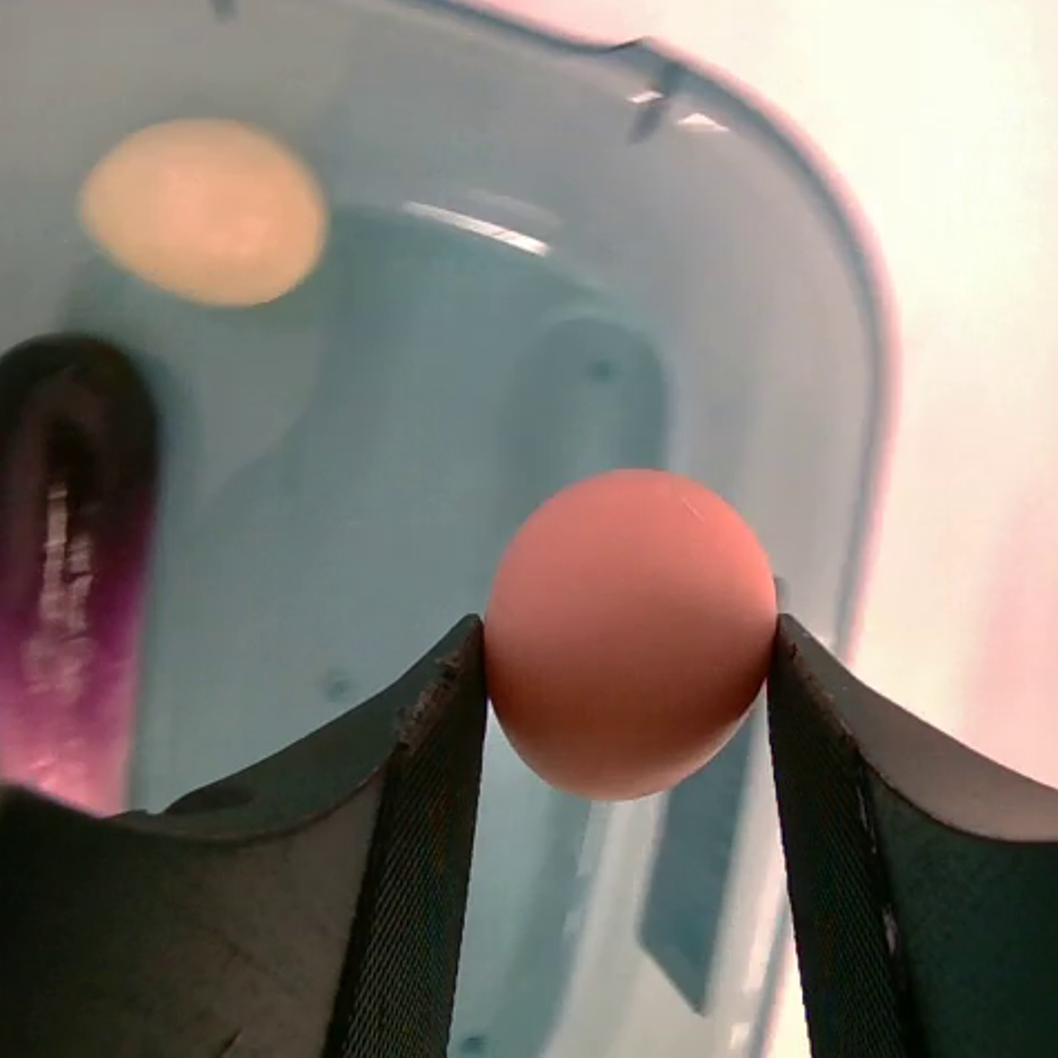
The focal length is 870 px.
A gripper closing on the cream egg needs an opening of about 2.4 in.
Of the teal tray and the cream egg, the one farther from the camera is the teal tray.
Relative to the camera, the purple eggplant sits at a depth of 8.6 in.
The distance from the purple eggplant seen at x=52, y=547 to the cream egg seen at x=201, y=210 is 3.7 in.
